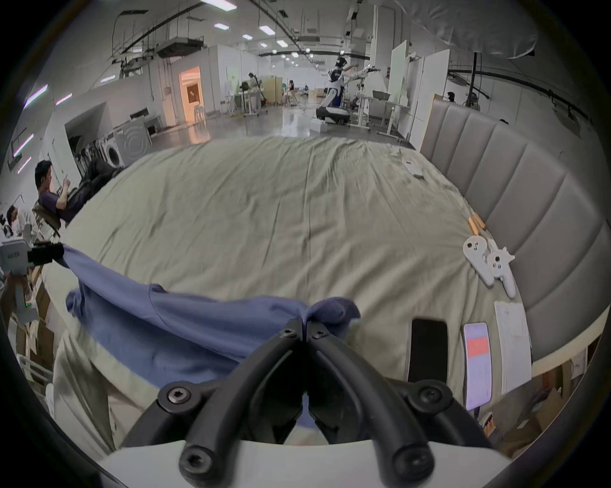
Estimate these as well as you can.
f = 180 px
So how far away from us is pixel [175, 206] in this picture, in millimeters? 425 millimeters
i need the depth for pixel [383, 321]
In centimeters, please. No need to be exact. 24 centimeters
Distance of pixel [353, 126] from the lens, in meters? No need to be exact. 3.18 meters
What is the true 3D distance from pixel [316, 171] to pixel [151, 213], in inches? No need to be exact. 21 inches
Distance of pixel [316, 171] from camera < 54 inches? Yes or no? yes
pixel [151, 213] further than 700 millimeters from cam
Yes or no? no
